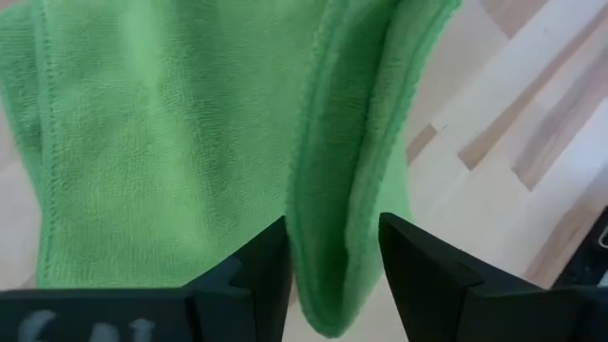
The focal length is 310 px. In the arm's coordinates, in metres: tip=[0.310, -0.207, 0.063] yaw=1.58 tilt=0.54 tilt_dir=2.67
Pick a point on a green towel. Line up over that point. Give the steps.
Green towel: pixel (205, 112)
Spot straight below the gripper: (335, 227)
Error right in the picture ≈ -0.048 m
Error up in the picture ≈ 0.057 m
Picture right, in the arm's axes = (cos(yaw), sin(yaw)) = (cos(1.58), sin(1.58)) = (-0.009, 1.000)
Picture up, in the arm's axes = (-sin(yaw), cos(yaw)) = (-1.000, -0.009)
Move = error right × picture right + error up × picture up = -0.048 × (-0.009, 1.000) + 0.057 × (-1.000, -0.009) = (-0.057, -0.049) m
Target = tip + move = (0.310, -0.207) + (-0.057, -0.049) = (0.253, -0.256) m
Length of the move = √((-0.057)² + (-0.049)²) = 0.075 m
Lined up already (within 0.02 m)? 0.075 ≥ 0.02, so no
